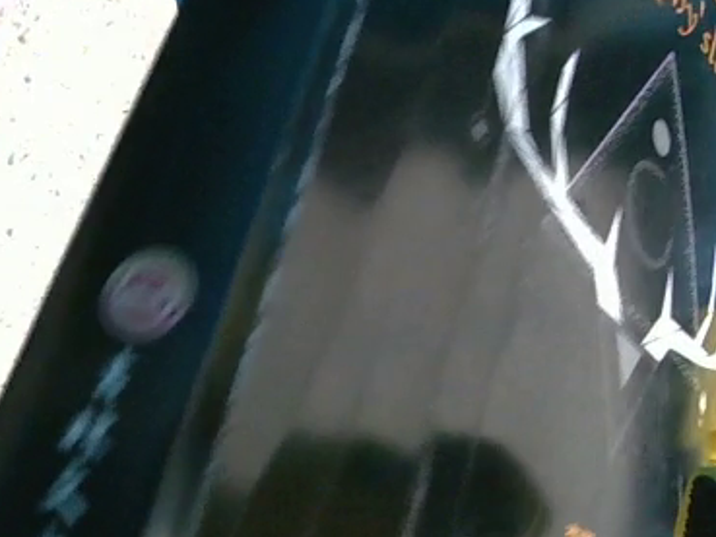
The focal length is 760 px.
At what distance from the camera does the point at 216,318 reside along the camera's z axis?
5.0 centimetres

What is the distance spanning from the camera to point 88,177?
1.198ft

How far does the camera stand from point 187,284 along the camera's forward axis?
51mm

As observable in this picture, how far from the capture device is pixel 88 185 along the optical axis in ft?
1.201

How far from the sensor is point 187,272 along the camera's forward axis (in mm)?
51

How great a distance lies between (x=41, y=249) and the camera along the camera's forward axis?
339 millimetres

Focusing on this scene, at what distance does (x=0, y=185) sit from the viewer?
0.309m

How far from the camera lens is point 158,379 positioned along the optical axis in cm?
5.0
